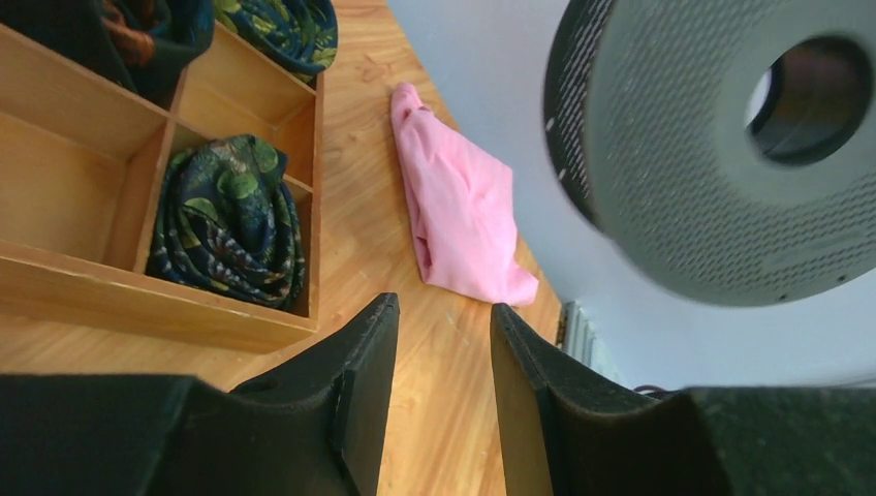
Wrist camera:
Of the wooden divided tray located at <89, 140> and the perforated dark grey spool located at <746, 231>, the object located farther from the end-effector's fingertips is the wooden divided tray.
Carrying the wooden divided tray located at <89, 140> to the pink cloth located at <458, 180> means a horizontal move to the right in the frame.
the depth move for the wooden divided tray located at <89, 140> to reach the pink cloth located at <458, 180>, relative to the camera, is farther
